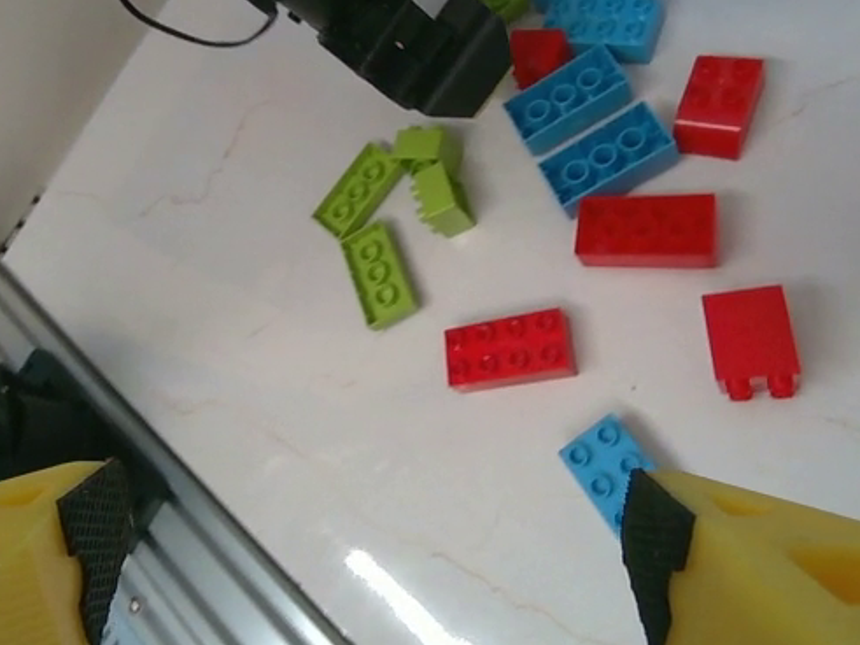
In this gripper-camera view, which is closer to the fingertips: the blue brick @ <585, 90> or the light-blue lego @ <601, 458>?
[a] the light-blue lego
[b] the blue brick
a
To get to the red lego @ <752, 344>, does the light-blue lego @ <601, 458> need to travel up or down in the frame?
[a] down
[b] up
b
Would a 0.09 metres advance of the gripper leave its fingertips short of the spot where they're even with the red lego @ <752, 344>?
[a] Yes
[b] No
a
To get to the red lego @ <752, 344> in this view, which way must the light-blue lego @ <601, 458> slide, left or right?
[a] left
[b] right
b
